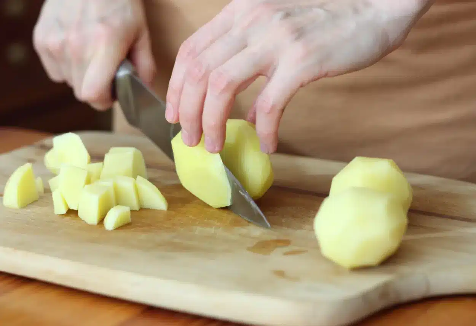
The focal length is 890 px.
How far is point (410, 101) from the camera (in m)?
0.752
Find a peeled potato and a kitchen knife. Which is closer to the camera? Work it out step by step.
Peeled potato: pixel (213, 169), depth: about 62.5 cm
Kitchen knife: pixel (165, 131), depth: about 69.7 cm
Compare the depths: 62.5 < 69.7
Closer to the camera: peeled potato
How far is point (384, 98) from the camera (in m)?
0.752
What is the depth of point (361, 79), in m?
0.740
